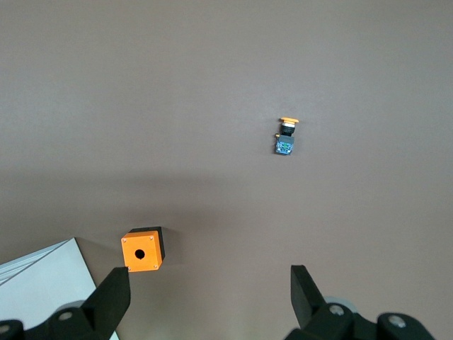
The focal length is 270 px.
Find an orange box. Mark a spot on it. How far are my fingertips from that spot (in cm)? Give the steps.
Where the fingertips would meet: at (210, 270), depth ≈ 16.4 cm
Orange box: at (144, 250), depth ≈ 58.2 cm
Ahead = object depth − fingertip depth = 58.2 − 16.4 = 41.8 cm
Right of the fingertips ≈ -16.8 cm
Down from the fingertips ≈ 10.9 cm
Distance = √(ahead² + right² + down²) = √(41.8² + (-16.8)² + 10.9²) = 46.3 cm
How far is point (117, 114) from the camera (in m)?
0.61
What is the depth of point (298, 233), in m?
0.63
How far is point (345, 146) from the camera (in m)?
0.60
